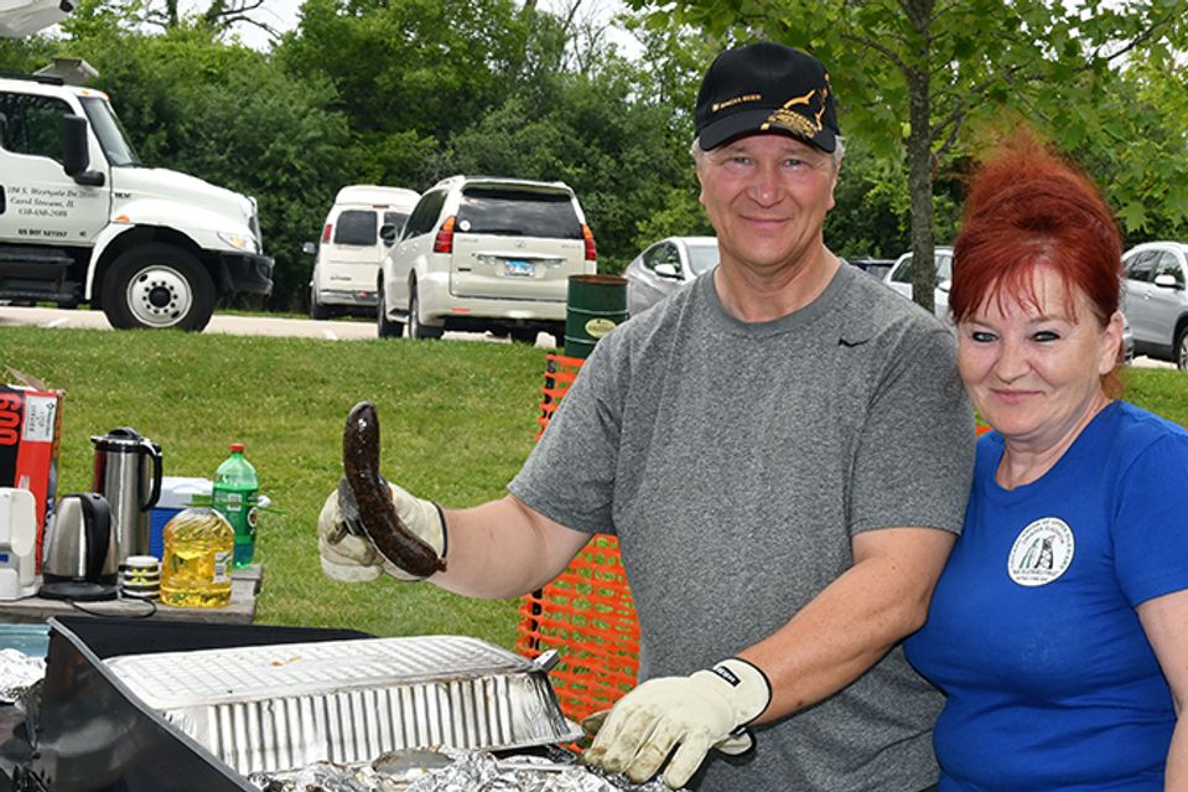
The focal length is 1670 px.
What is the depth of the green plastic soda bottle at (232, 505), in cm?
522.7
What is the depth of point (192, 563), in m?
4.69
